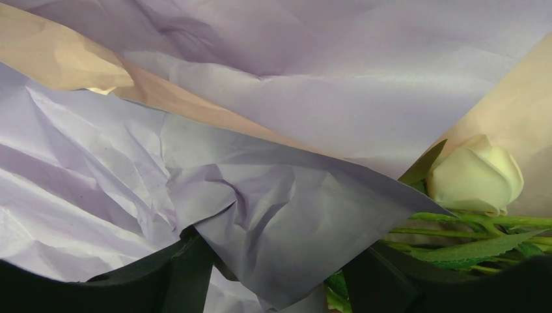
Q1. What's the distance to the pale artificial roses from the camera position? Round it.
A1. 12 centimeters.

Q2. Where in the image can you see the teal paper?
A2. Not in view.

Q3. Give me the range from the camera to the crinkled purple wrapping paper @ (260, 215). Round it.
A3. 11 centimeters.

